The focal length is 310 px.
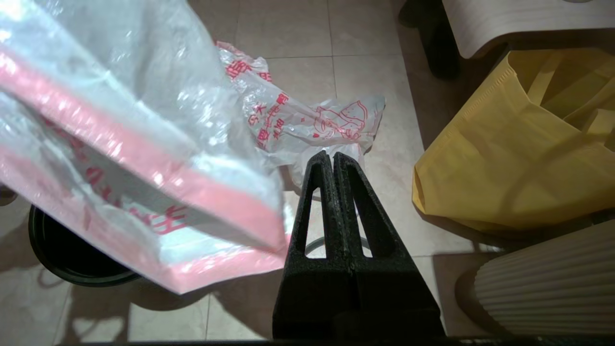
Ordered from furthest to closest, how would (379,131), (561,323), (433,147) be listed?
1. (379,131)
2. (433,147)
3. (561,323)

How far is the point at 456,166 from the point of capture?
582 millimetres

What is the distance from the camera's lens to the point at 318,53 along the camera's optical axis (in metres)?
0.91

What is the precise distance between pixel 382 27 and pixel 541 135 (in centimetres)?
66.4

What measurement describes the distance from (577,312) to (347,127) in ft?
1.64

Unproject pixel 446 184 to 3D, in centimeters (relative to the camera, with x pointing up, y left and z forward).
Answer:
(-1.7, -27.6, 61.2)

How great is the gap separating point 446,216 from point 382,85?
40.7 centimetres

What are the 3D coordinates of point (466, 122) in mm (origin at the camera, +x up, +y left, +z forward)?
(92, -276, 530)

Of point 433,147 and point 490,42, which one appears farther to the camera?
point 433,147

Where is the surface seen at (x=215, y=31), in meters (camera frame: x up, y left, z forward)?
(0.444, 0.283, 0.943)

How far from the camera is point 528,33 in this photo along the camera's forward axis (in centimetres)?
42.7

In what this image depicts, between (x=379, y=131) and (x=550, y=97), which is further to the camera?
(x=379, y=131)

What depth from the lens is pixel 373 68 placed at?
88.2 cm

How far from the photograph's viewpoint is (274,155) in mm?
622

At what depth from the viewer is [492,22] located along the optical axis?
0.44m

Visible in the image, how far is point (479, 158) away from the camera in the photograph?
537 mm

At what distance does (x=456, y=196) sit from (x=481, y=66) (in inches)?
19.93

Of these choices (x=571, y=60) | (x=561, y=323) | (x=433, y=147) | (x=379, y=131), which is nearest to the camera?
(x=561, y=323)

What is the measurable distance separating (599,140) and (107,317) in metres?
0.89

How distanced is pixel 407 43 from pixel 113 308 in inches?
40.11

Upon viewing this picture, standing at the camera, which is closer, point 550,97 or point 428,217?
point 550,97

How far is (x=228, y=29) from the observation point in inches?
37.23

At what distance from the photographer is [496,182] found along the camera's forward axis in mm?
533
